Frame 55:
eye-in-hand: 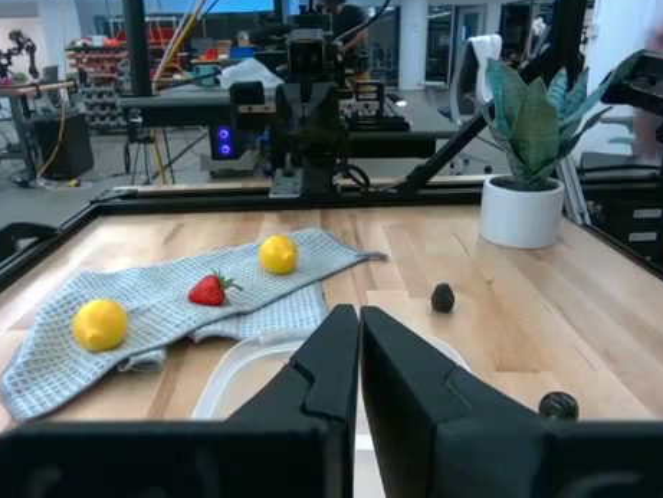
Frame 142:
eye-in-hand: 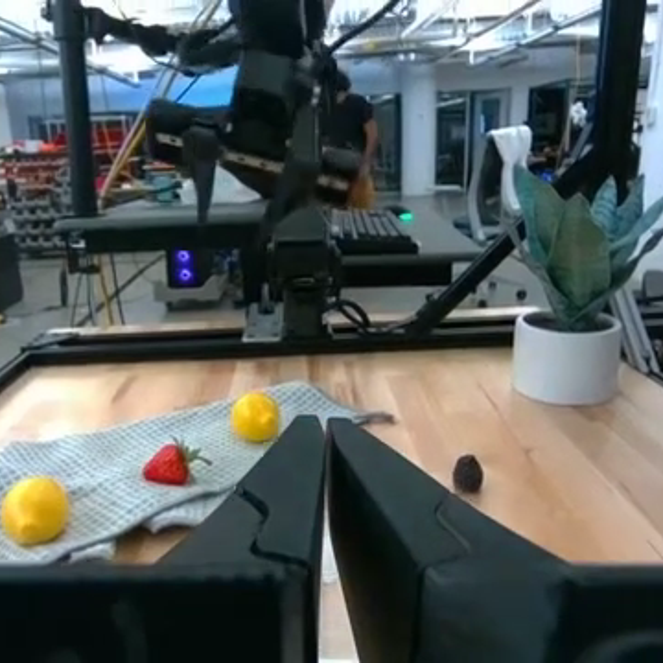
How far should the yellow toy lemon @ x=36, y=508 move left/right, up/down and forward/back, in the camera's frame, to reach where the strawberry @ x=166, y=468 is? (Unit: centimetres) 7.6 cm to the right / 1.2 cm up / 7.0 cm forward
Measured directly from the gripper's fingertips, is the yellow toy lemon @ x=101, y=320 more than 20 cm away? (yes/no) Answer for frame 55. Yes
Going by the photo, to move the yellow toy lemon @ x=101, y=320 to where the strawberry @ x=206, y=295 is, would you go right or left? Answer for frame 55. Right
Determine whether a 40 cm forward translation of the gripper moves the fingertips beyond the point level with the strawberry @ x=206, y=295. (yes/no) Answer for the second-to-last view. Yes
